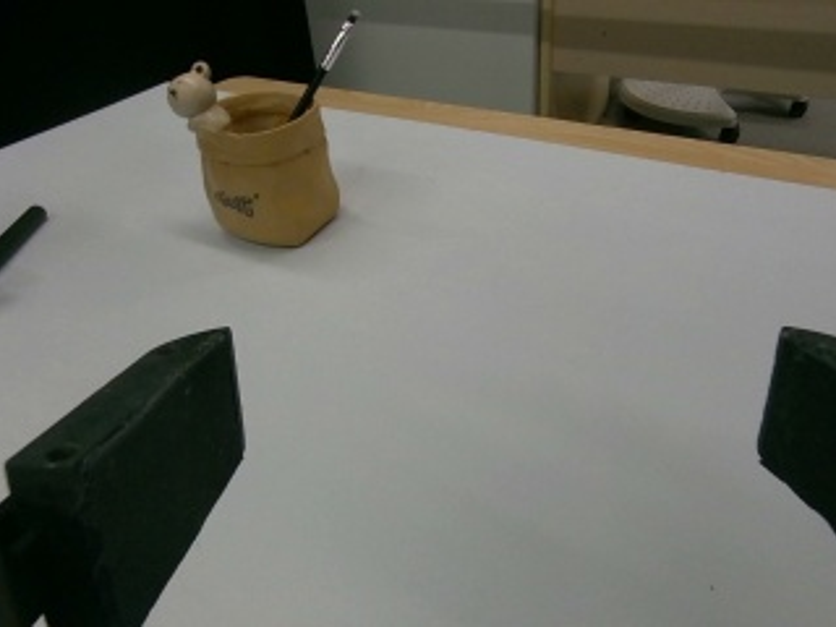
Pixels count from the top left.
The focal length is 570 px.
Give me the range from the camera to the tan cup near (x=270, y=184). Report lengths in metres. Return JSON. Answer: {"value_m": 0.334}
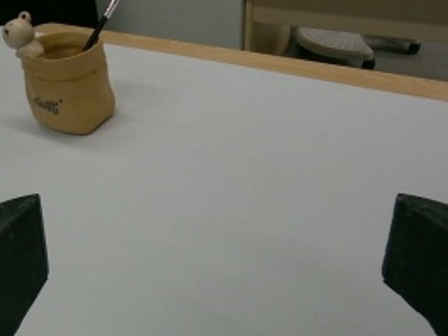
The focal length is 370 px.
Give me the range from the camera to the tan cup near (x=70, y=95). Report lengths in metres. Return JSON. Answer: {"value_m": 0.332}
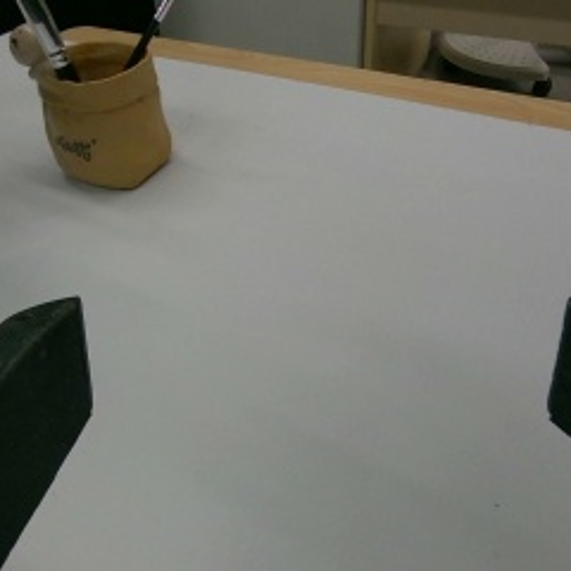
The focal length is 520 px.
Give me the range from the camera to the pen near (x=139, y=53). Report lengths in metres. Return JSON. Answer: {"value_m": 0.334}
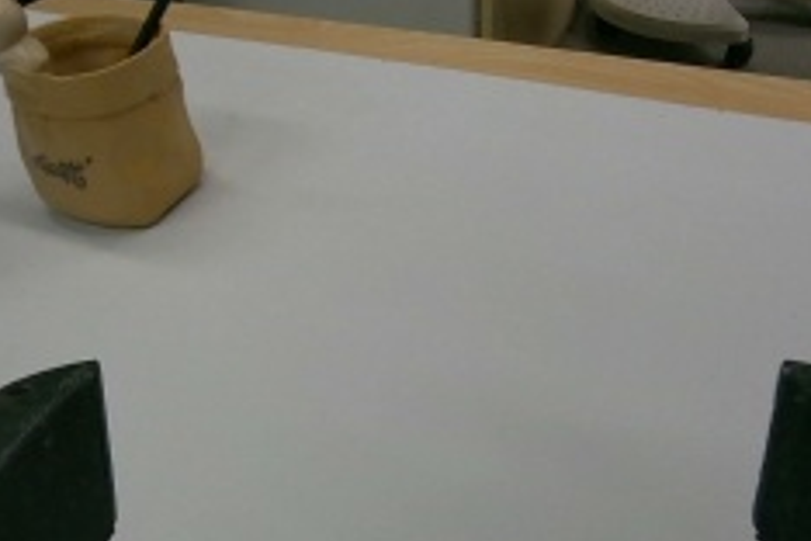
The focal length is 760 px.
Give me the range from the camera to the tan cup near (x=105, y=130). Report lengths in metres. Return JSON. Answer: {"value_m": 0.323}
